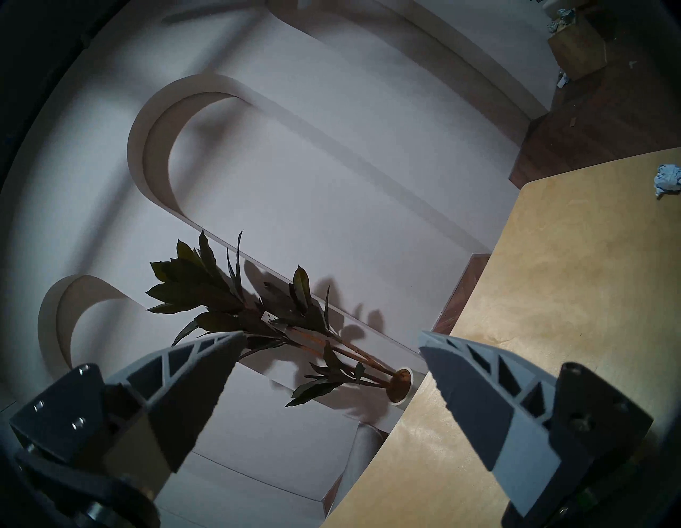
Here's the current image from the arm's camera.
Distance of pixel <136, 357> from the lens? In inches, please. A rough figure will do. I'd say 55 in.
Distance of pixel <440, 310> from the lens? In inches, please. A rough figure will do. I'd say 68 in.
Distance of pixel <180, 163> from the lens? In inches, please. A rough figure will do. I'd say 56 in.
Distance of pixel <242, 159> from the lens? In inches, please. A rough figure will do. I'd say 58 in.
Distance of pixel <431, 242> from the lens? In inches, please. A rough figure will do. I'd say 66 in.
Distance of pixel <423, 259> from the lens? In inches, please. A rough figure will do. I'd say 66 in.
